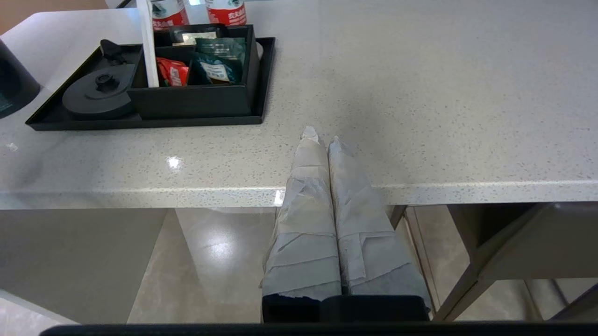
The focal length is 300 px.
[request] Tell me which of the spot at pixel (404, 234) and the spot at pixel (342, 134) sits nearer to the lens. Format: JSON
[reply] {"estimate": "spot at pixel (342, 134)"}
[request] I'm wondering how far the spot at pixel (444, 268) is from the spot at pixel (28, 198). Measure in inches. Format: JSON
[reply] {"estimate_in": 47.1}
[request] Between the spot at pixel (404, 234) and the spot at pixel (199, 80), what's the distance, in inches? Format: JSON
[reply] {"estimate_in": 40.7}
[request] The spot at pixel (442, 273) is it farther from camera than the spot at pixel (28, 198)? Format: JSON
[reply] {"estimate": true}
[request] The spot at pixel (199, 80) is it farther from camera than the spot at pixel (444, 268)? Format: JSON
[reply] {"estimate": false}
